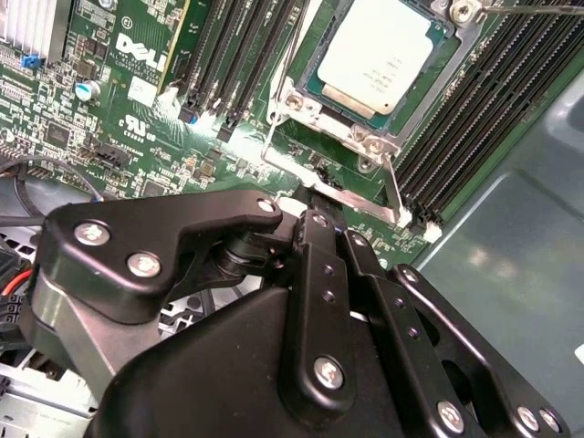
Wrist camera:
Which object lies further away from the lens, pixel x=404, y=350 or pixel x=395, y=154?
Pixel x=395, y=154.
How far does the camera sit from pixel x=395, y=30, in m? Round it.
0.16 m.
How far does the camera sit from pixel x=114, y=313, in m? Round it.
0.07 m.
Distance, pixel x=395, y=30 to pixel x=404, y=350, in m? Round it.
0.14 m.
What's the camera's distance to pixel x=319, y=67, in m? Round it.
0.17 m.
